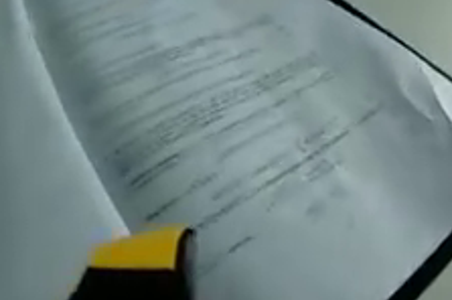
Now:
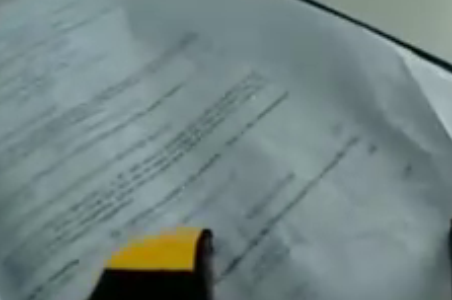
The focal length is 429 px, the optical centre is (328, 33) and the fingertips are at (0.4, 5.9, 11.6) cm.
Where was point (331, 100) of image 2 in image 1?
[368, 78]
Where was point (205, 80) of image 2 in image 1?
[277, 47]
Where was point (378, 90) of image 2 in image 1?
[401, 79]
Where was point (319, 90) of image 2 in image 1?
[360, 71]
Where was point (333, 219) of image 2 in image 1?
[361, 155]
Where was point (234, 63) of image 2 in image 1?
[299, 42]
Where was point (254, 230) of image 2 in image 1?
[309, 150]
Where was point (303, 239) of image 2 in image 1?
[343, 162]
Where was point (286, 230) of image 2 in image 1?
[332, 154]
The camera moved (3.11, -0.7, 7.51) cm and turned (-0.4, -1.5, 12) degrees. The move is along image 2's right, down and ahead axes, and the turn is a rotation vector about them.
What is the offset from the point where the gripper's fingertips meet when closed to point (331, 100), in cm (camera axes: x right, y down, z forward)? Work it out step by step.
In image 1: (368, 78)
Lens distortion: small
Corrected for the turn = (368, 78) rotated by (0.4, 1.5, -12) degrees = (387, 65)
Shift in x = 387 - 331 = 56 px
Pixels from centre = 387 - 328 = 59 px
Depth = (focal length * move right - pixels from centre * move ahead) / shift = (429 * 3.11 - 59 * 7.51) / 56 = (1334.19 - 443.09) / 56 = 891.1 / 56 = 15.9 cm
Right of the camera = (x - centre x) * depth / focal length = (331 - 328) * 15.9 / 429 = 0.1 cm
Down from the camera = (y - centre y) * depth / focal length = (100 - 33) * 15.9 / 429 = 2.5 cm
Offset = (right, down, depth) - fingertips = (0.1, 2.5, 15.9) - (0.4, 5.9, 11.6) = (-0.3, -3.4, 4.3) cm
Between the fingers? no
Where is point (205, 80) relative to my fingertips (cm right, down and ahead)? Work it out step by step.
In image 1: (277, 47)
Lens distortion: small
Corrected for the turn = (277, 47) rotated by (0.4, 1.5, -12) degrees = (292, 53)
Shift in x = 292 - 205 = 87 px
Pixels from centre = 292 - 328 = -36 px
Depth = (focal length * move right - pixels from centre * move ahead) / shift = (429 * 3.11 - (-36) * 7.51) / 87 = (1334.19 - (-270.36)) / 87 = 1604.55 / 87 = 18.4 cm
Right of the camera ≈ -5.4 cm
Down from the camera ≈ 2.1 cm
Offset = (right, down, depth) - fingertips = (-5.4, 2.1, 18.4) - (0.4, 5.9, 11.6) = (-5.8, -3.8, 6.8) cm
Between the fingers? no
